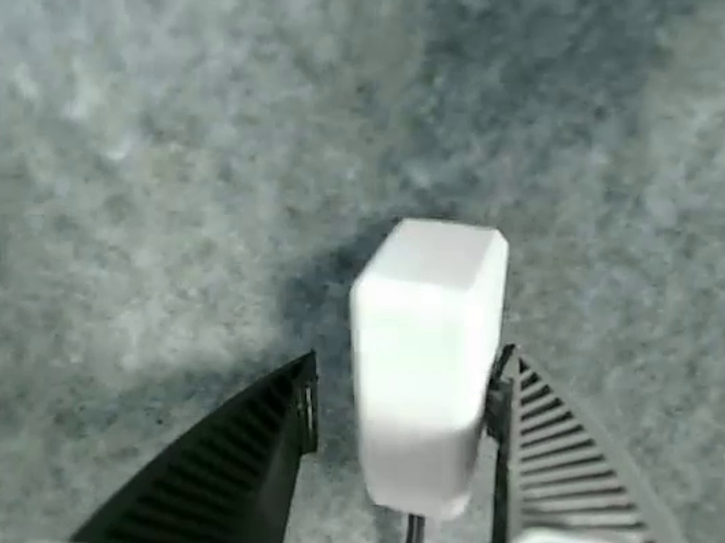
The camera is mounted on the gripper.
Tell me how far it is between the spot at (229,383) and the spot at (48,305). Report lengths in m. About 0.040 meters.
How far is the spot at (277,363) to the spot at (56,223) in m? About 0.052 meters.
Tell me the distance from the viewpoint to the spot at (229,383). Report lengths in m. About 0.134 meters.
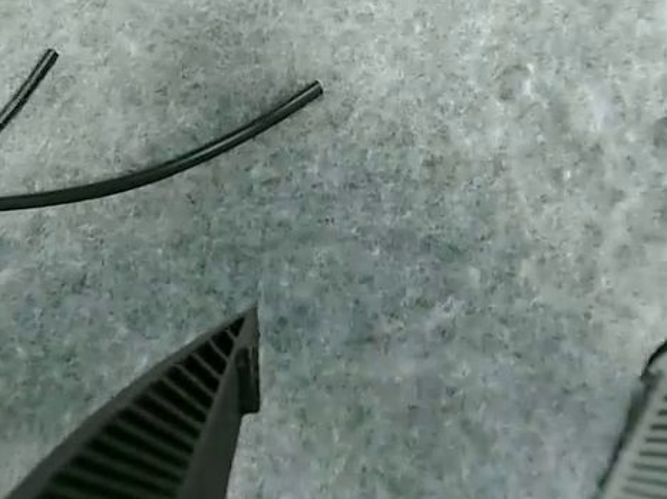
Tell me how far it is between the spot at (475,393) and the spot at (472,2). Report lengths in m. About 0.126 meters.
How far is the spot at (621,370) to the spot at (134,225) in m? About 0.150 meters.
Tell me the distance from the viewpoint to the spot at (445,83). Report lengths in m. About 0.209 meters.
